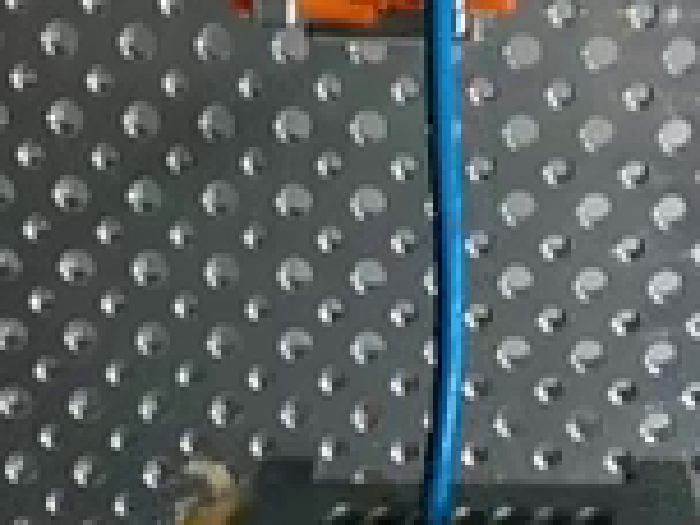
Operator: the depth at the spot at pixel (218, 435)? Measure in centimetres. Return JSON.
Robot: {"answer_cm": 39.0}
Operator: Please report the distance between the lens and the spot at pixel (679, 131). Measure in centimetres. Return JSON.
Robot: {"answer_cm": 35.6}
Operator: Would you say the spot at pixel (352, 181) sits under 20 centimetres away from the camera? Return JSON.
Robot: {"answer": false}
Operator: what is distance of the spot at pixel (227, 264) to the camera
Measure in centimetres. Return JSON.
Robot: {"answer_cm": 37.8}
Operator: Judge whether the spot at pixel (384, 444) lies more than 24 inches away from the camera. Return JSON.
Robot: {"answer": false}
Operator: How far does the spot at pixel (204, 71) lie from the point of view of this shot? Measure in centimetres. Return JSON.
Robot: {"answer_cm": 36.8}
